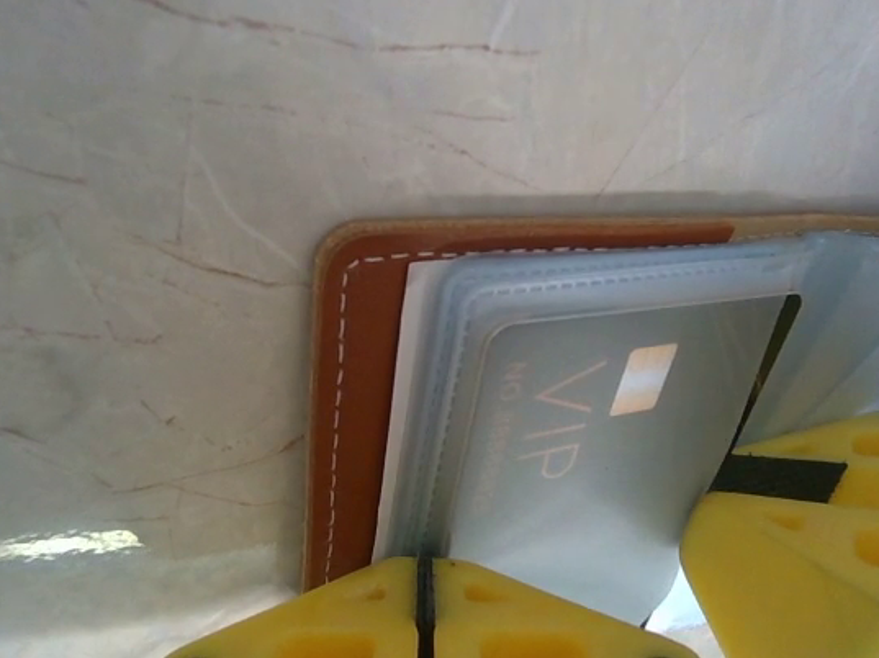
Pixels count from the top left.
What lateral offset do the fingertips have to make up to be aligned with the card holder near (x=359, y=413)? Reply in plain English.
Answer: It's 0.3 inches left.
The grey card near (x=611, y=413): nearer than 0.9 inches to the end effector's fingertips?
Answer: No.
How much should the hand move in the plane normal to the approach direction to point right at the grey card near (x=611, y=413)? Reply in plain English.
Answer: Shift 1.0 inches right and 1.0 inches up.
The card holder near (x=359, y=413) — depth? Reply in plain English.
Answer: It's roughly 3.0 inches from the lens.
